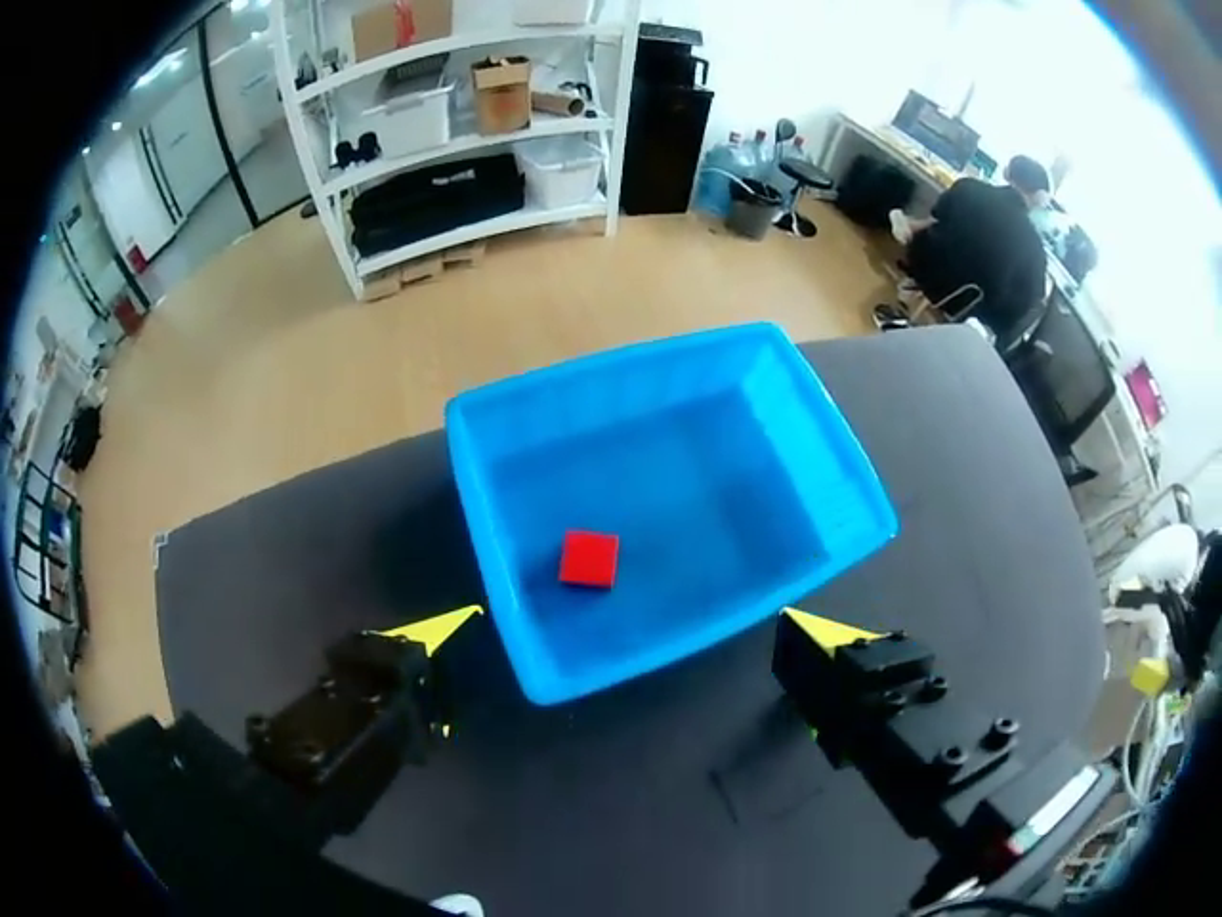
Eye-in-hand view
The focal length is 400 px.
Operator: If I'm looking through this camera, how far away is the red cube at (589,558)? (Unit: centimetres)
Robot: I'd say 21.5 centimetres.
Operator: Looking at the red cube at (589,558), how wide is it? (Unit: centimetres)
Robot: My estimate is 3.0 centimetres.
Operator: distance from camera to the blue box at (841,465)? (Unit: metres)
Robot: I'd say 0.234 metres.
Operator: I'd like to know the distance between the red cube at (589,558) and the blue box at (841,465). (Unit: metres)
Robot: Somewhere around 0.167 metres.
